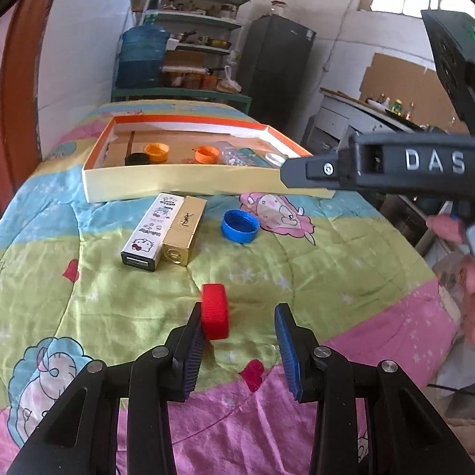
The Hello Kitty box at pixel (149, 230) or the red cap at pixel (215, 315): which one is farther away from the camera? The Hello Kitty box is the farther one.
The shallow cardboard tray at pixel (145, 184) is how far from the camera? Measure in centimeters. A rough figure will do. I'd estimate 18 cm.
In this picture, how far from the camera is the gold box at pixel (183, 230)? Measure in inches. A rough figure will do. It's 6 in away.
